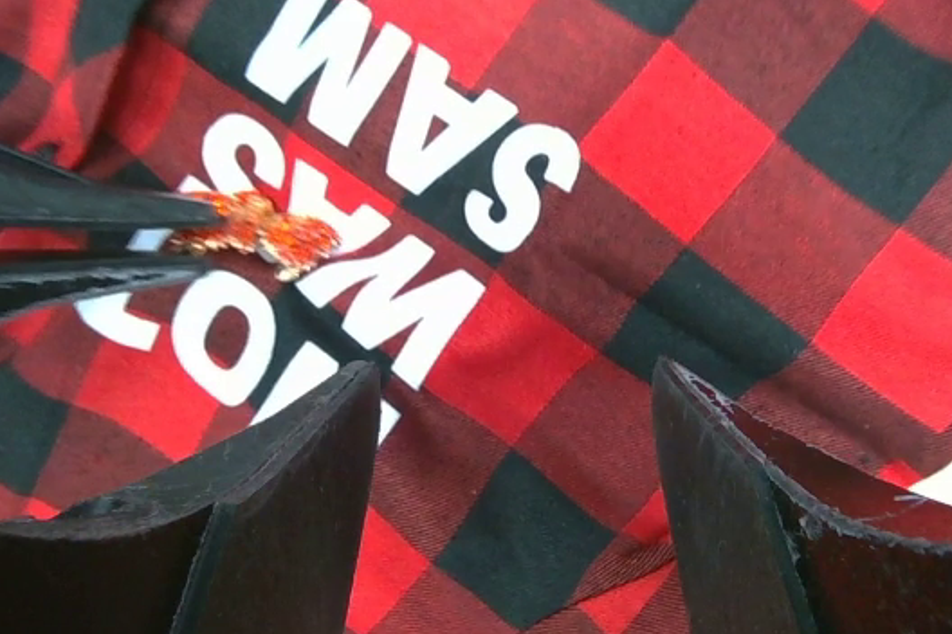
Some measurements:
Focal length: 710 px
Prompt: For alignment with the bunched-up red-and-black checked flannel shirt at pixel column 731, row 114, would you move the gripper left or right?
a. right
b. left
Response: a

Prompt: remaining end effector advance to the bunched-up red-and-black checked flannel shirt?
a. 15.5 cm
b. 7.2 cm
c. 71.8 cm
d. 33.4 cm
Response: b

